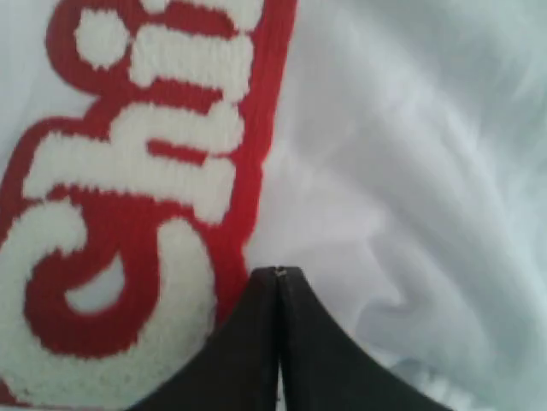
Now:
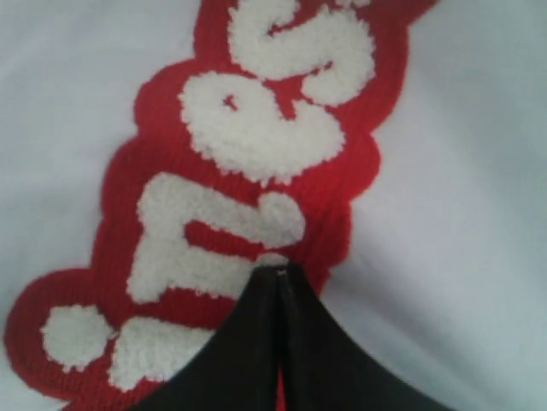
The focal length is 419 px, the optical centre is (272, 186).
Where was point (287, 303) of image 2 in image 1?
on the gripper
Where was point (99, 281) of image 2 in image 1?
out of view
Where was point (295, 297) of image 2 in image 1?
on the gripper
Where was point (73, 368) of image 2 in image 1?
out of view
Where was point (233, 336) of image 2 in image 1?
on the gripper
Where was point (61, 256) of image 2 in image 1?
out of view
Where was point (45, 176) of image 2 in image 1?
out of view
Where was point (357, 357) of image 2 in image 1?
on the gripper
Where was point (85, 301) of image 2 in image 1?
out of view
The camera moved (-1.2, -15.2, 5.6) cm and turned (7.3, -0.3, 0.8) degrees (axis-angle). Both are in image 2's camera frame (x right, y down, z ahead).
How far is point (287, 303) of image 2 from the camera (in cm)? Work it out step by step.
Match in image 1: it moves with the camera, so can't triangulate
Depth ≈ 9.4 cm
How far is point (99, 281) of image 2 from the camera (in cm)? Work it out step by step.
Match in image 1: out of view, so can't triangulate
Depth ≈ 11.4 cm
